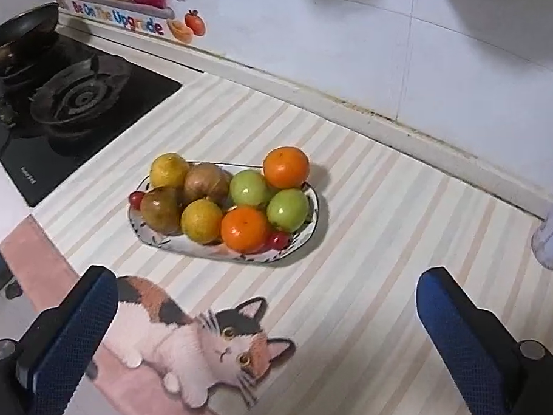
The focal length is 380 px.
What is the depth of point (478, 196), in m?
0.520
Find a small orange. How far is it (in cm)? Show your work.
Location: (286, 166)
Edges: (263, 168), (309, 168)
Size in pixels = 309 − 263 = 46 px
Real size ≈ 6.3 cm
Distance = focal length × real size ÷ size in pixels = 380 × 6.3 ÷ 46 = 52.0 cm
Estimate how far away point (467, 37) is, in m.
0.408
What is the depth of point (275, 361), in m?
0.399
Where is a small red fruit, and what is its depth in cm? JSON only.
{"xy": [280, 240], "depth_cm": 48.1}
